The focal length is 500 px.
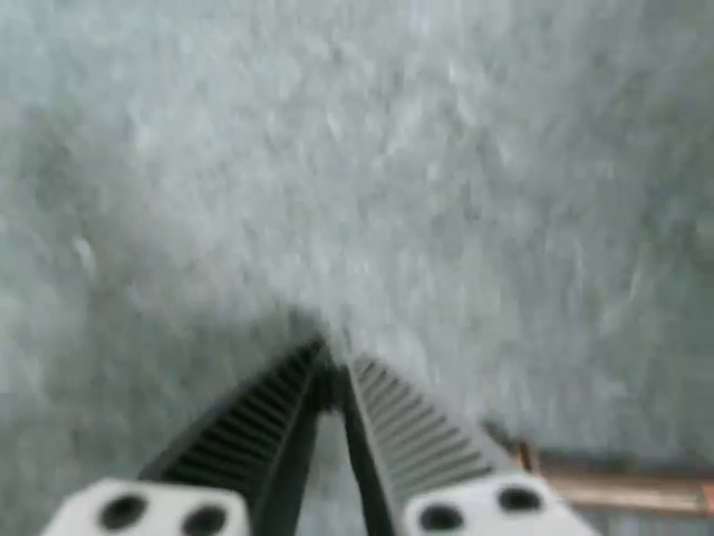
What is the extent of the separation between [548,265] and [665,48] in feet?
0.220

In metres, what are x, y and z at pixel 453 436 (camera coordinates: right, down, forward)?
(0.017, 0.030, 0.090)

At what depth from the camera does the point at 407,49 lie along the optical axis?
146mm

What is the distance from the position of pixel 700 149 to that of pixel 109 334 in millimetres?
170

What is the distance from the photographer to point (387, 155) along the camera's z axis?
0.468 feet

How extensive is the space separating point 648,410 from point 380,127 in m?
0.102

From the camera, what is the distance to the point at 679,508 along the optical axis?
0.389 feet

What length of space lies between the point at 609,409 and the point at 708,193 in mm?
61

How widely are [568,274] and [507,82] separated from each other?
0.056 m

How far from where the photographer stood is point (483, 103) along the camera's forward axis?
141 mm

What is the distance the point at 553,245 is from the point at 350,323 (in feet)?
0.191

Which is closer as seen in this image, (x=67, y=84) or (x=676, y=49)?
(x=676, y=49)

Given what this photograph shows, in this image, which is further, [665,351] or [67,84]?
[67,84]

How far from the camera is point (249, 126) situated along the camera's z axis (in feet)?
0.490

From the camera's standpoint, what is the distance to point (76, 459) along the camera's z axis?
5.68 inches

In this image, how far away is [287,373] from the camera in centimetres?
11.2

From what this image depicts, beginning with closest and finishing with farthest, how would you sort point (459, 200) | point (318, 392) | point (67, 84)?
1. point (318, 392)
2. point (459, 200)
3. point (67, 84)

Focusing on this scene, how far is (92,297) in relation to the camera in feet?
0.490

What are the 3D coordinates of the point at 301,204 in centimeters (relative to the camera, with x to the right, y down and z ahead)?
(-1.6, -1.8, 14.4)

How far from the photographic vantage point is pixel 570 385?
0.129 metres

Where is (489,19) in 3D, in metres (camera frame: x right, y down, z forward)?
(0.038, -0.070, 0.144)

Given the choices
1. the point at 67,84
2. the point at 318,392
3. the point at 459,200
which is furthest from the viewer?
the point at 67,84
